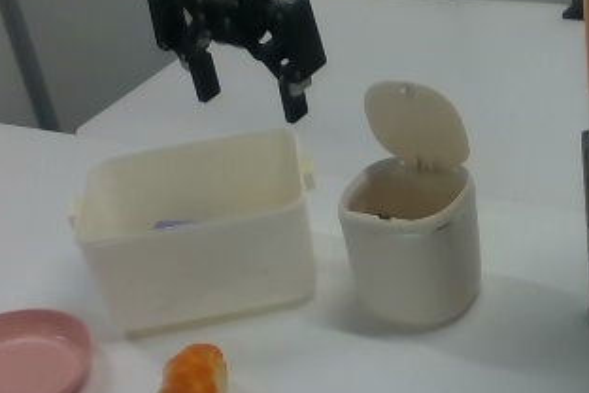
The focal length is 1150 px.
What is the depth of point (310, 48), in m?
0.864
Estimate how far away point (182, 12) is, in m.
0.917
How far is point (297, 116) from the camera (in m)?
0.895
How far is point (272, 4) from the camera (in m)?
0.841
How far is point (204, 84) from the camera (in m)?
0.936
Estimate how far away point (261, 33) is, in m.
0.869
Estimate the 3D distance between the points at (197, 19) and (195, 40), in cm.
2.3
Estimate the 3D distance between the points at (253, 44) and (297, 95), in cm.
5.2
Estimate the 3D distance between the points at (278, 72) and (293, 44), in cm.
3.4
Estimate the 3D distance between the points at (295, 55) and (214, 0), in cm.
7.7
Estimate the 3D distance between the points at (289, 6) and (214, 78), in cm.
13.9
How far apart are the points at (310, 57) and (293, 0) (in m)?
0.047
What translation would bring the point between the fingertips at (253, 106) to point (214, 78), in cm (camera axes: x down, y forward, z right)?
-2.5, 1.7, -3.5
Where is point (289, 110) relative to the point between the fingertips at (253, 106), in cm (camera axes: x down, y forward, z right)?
0.8, -3.8, 3.3
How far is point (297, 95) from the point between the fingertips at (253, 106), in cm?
6.1
